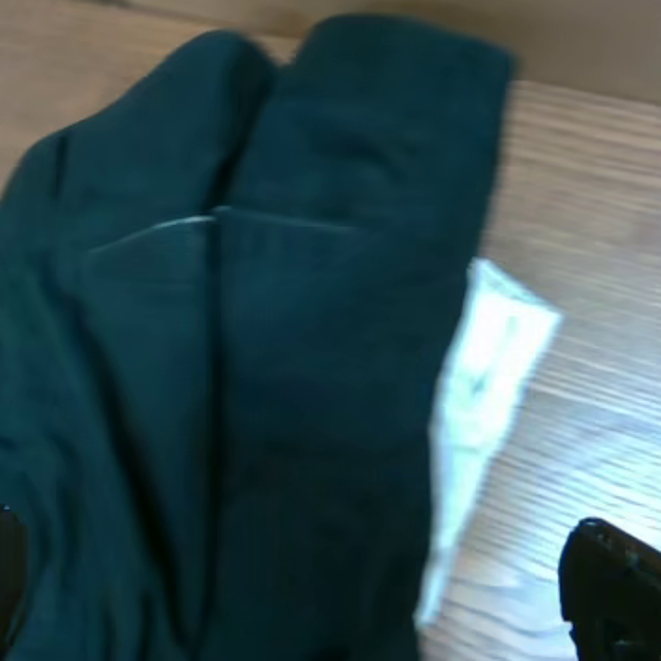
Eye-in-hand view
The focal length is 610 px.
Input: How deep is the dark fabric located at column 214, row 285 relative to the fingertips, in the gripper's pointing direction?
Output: 17 centimetres
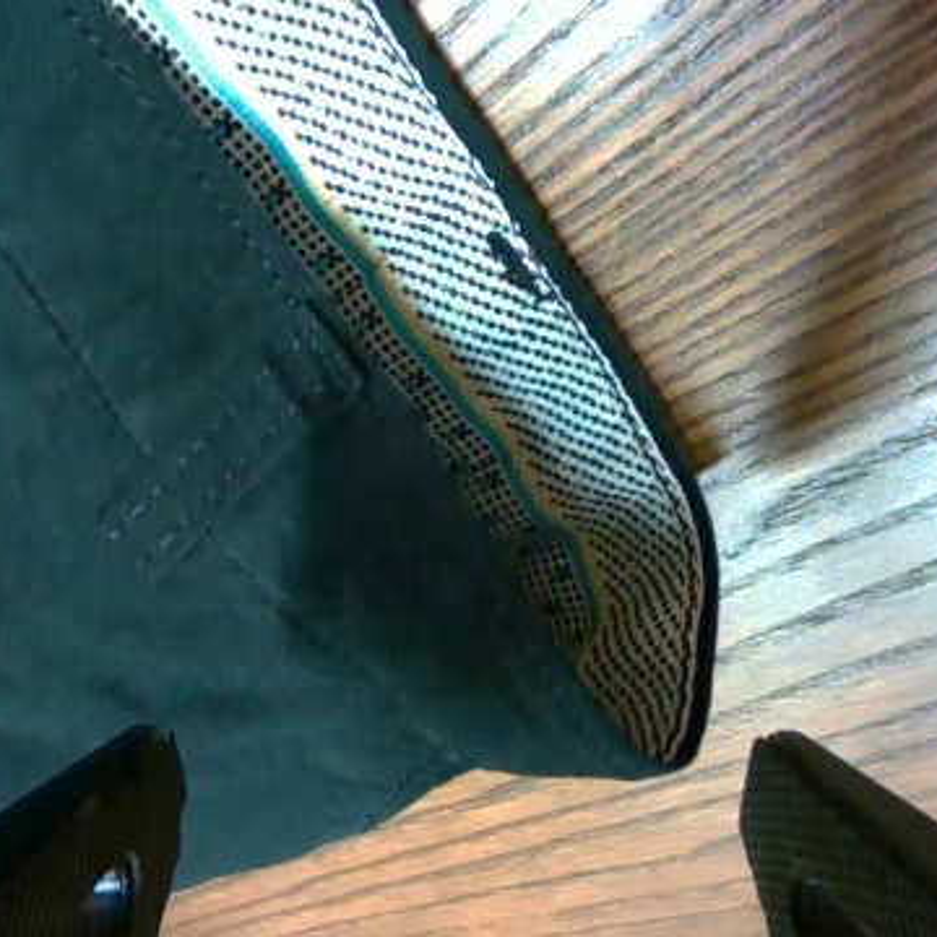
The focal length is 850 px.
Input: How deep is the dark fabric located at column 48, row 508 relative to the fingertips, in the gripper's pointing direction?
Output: 6 centimetres
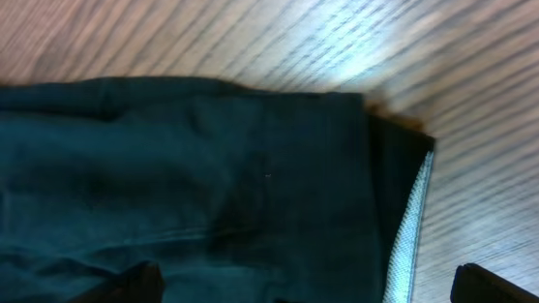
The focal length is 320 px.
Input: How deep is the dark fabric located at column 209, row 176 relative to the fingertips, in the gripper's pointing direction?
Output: 10 centimetres
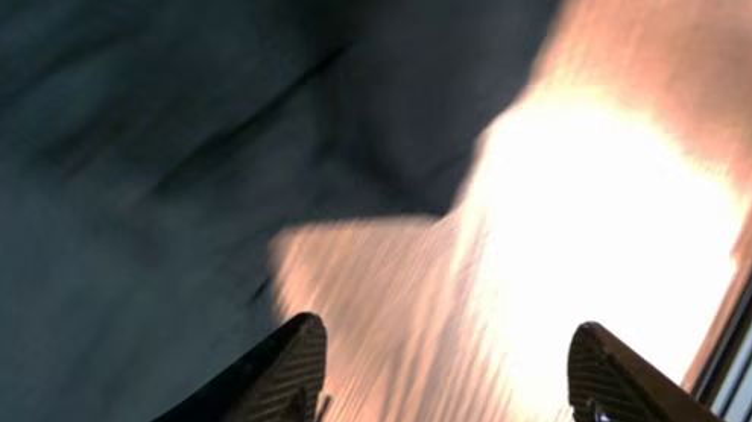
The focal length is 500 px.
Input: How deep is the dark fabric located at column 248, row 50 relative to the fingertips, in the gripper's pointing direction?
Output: 19 centimetres
